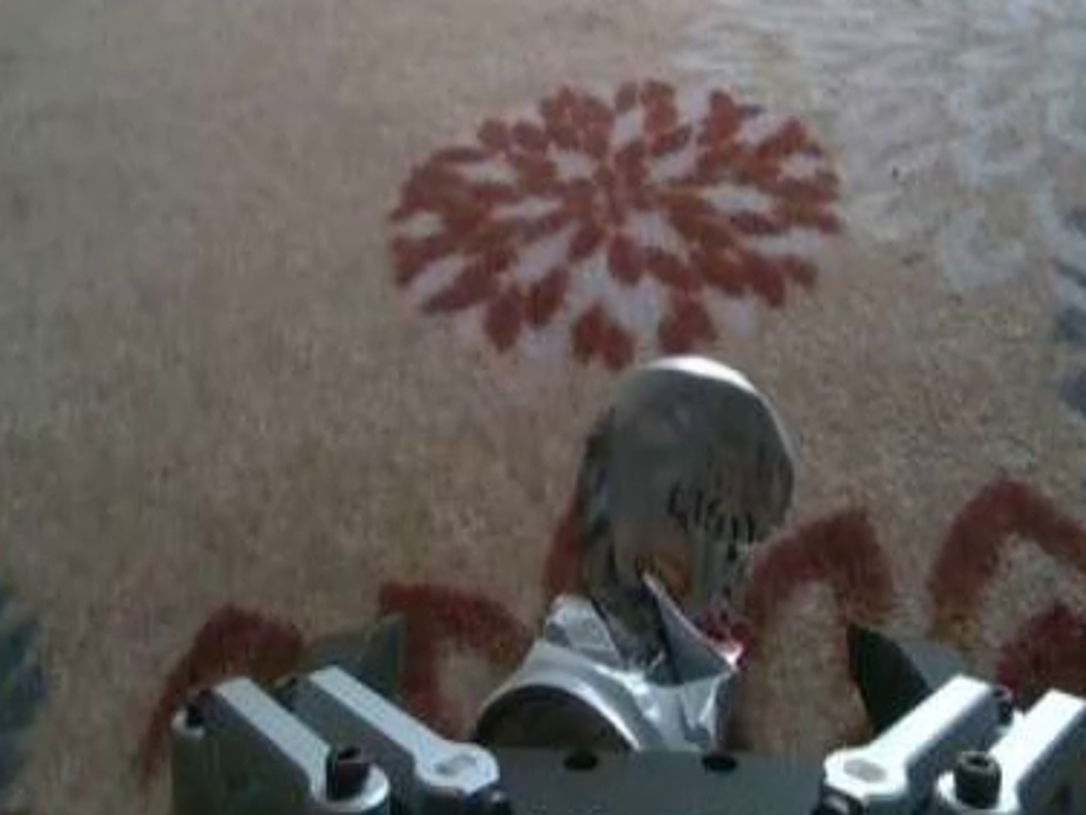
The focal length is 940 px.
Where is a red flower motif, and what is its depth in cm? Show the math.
Location: (605, 229)
Opposite edges: (391, 249), (833, 205)
Size in the image = sqrt((833 - 391)^2 + (249 - 205)^2) = 444 px
Real size ≈ 19.5 cm
Depth = focal length * real size / size in the image = 940 * 19.5 / 444 = 41.3 cm
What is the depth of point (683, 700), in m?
0.203
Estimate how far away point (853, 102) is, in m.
0.471
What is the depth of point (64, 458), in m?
0.339
